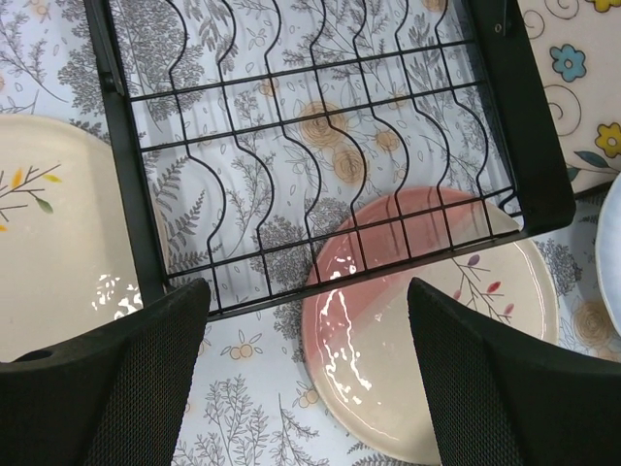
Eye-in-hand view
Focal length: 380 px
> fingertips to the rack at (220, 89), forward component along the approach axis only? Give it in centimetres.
20.1 centimetres
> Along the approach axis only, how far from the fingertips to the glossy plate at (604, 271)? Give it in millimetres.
87 millimetres
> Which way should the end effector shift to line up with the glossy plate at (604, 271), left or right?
right
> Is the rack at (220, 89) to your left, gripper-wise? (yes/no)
yes
